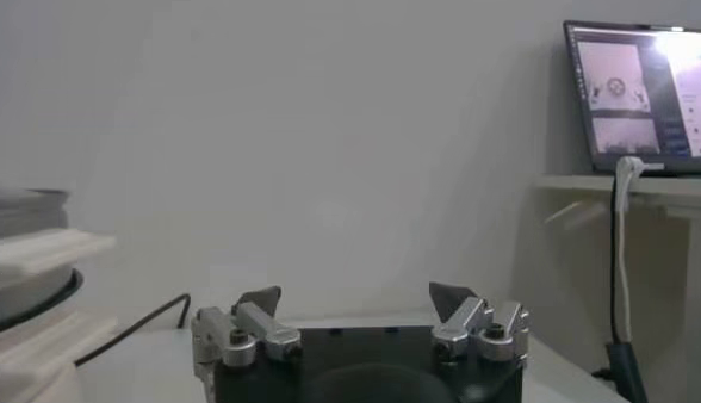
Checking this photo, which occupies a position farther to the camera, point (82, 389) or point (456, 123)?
point (456, 123)

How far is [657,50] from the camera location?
2.150ft

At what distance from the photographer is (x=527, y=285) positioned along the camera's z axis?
2.287 feet

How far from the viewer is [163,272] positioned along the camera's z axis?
576 mm

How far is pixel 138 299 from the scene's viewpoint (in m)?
0.573

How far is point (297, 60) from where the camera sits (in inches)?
23.09

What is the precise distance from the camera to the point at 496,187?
0.670m

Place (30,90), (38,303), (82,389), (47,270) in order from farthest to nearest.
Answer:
(30,90) → (82,389) → (38,303) → (47,270)

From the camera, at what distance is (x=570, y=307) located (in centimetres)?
71.7

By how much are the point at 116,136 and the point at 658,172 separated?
2.312ft

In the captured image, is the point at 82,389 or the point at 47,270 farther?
the point at 82,389

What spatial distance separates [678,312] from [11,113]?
3.403ft

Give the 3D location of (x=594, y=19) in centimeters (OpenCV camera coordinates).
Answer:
(42.2, -31.4, 68.3)

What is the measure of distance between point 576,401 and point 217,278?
48.3cm

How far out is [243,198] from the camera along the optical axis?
1.930ft

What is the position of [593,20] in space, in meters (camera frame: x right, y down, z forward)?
(0.419, -0.312, 0.682)

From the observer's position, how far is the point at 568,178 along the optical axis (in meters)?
0.590

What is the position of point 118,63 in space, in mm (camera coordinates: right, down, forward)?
(-321, -190, 538)

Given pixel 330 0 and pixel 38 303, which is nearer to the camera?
pixel 38 303

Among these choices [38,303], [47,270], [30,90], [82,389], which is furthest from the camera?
[30,90]

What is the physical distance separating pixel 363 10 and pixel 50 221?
506 millimetres

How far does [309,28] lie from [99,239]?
44.3 centimetres

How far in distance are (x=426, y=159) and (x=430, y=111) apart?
77mm
